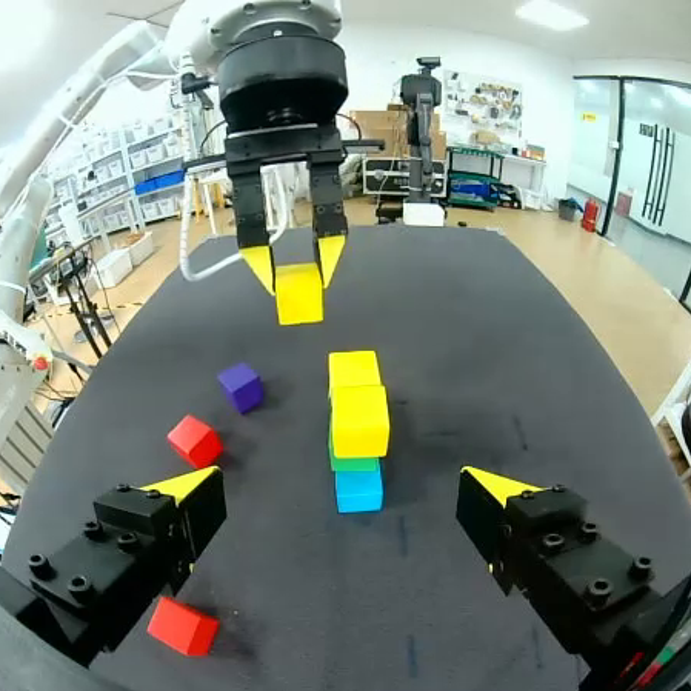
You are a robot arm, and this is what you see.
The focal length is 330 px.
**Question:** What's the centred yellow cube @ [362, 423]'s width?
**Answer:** 3.0 cm

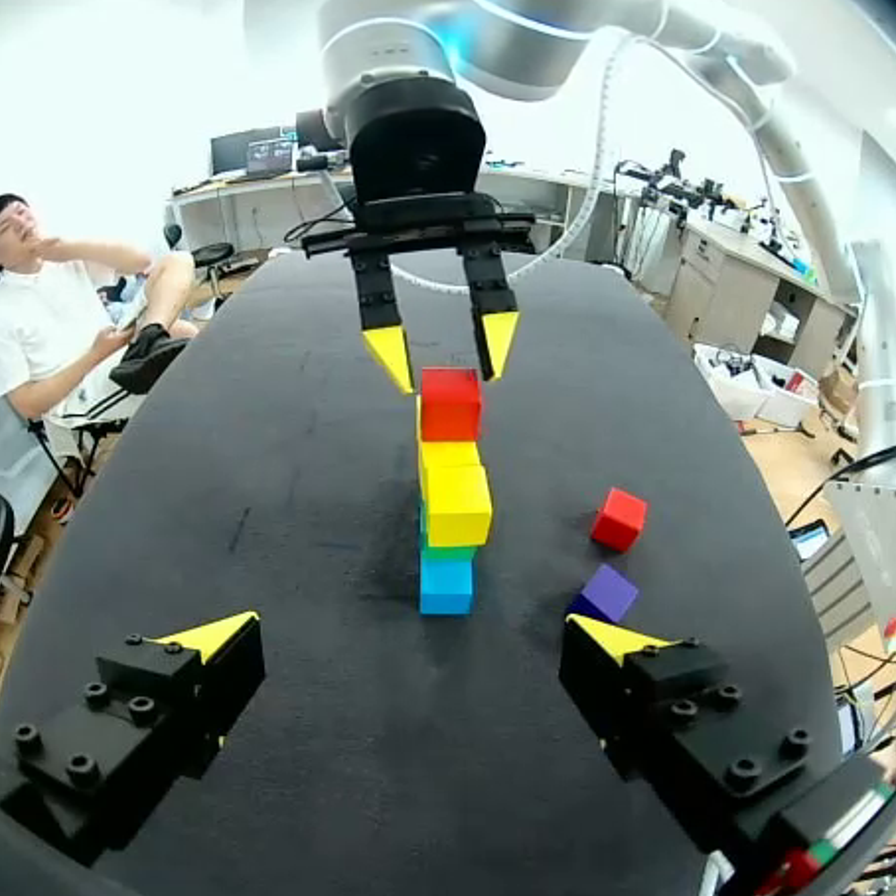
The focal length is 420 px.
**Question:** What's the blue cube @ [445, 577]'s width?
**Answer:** 3.0 cm

